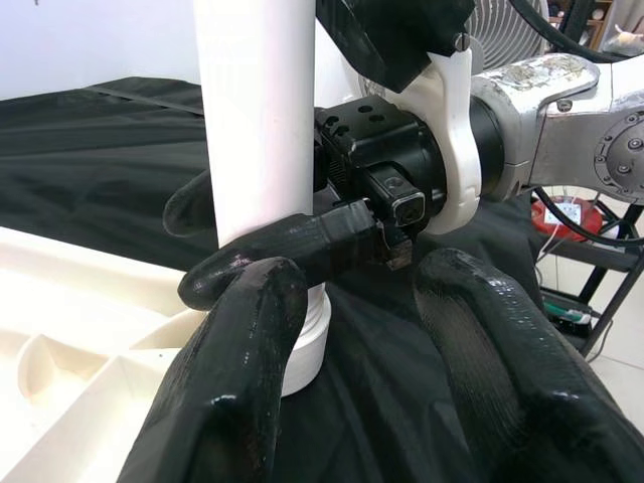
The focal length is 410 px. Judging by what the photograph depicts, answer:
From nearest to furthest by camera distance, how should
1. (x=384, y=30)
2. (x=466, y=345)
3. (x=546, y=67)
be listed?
(x=466, y=345) → (x=384, y=30) → (x=546, y=67)

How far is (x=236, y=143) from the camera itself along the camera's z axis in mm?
131

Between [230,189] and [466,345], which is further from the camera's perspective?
[230,189]

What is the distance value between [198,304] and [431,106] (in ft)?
0.338

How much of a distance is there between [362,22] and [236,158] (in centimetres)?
5.5

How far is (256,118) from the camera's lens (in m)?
0.127

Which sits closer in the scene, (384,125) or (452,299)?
(452,299)

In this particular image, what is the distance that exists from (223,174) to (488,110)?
10.6 cm

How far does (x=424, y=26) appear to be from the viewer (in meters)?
0.111

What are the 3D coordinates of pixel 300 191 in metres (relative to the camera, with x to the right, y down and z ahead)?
(-0.009, -0.017, 0.144)

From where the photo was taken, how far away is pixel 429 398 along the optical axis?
0.201m

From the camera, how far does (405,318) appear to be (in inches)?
9.81

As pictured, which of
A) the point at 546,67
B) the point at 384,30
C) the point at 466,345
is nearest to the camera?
the point at 466,345

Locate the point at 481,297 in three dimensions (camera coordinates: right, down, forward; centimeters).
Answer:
(2.7, 1.0, 7.0)

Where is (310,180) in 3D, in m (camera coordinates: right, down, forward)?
(-0.005, -0.021, 0.147)

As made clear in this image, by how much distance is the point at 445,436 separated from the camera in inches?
7.28

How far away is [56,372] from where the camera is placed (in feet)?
0.586

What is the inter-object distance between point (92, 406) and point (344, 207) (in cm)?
11.9

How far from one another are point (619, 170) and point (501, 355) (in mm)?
149

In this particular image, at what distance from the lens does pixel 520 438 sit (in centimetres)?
5.9

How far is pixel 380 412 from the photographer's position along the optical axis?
0.195 metres

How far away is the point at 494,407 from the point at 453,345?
0.054 feet
